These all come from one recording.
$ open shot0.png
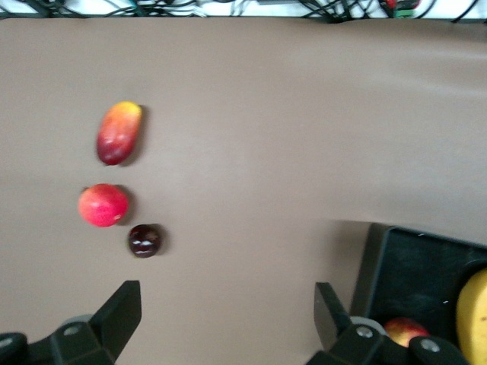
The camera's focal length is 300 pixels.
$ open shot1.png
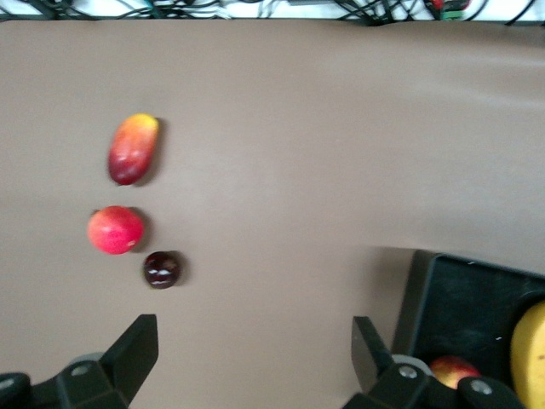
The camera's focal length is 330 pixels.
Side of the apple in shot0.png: right.
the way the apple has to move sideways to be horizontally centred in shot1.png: left.
